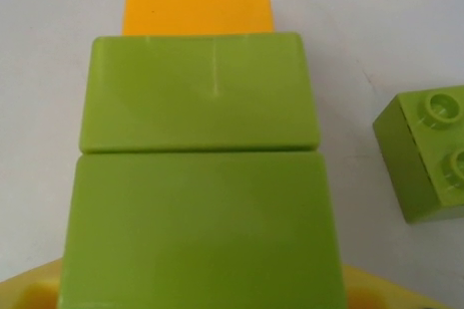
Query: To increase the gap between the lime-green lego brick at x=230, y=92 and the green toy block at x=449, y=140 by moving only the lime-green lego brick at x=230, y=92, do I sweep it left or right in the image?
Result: left
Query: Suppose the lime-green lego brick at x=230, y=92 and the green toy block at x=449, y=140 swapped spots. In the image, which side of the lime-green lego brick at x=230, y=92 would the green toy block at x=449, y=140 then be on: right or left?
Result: left
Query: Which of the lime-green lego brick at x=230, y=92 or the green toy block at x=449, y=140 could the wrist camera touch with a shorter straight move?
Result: the lime-green lego brick
